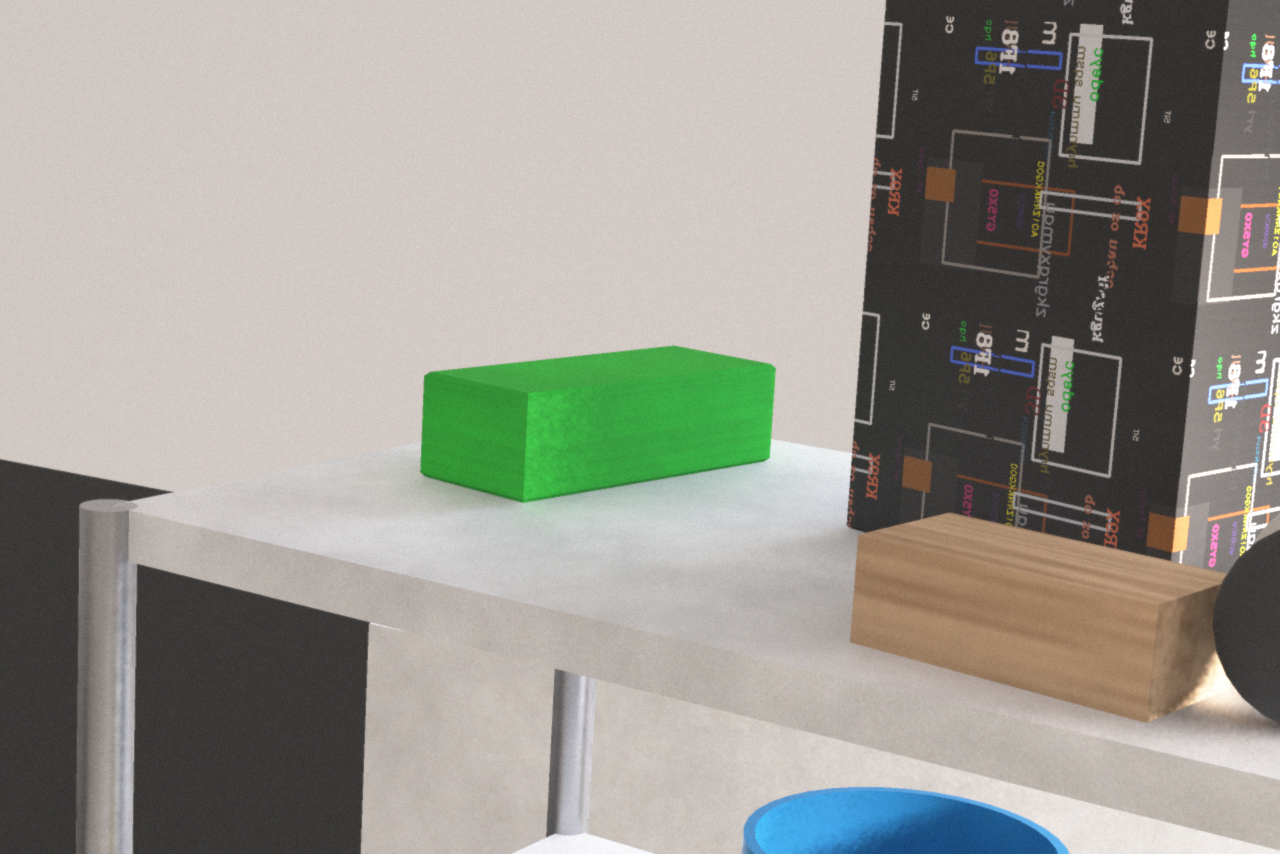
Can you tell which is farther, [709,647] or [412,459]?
[412,459]

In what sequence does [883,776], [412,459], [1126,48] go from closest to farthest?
[1126,48], [412,459], [883,776]

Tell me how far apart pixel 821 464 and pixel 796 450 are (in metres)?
0.022

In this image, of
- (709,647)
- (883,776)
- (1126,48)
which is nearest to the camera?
(709,647)

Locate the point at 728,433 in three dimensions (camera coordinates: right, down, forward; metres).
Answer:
(0.027, 0.002, 0.692)

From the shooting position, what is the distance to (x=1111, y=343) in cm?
55.6

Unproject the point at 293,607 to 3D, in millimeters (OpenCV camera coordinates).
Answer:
(-824, 429, 5365)

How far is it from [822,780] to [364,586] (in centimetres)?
61.8

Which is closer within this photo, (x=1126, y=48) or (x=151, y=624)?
(x=1126, y=48)

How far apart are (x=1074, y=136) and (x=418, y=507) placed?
202mm

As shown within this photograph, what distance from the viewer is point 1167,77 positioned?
0.538 meters

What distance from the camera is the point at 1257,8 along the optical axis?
533mm

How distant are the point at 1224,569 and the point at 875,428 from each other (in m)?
0.101

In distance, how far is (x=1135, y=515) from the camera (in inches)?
21.86

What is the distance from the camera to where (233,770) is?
423.2cm

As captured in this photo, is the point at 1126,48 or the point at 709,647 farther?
the point at 1126,48

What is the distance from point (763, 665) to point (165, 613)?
490.7cm

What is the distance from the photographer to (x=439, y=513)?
0.614 m

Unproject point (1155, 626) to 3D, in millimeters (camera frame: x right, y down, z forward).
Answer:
(105, 41, 459)

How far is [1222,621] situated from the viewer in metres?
0.458

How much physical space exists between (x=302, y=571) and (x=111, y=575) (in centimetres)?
6.4

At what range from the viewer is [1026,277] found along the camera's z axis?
1.878ft

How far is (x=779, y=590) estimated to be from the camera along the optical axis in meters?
0.552
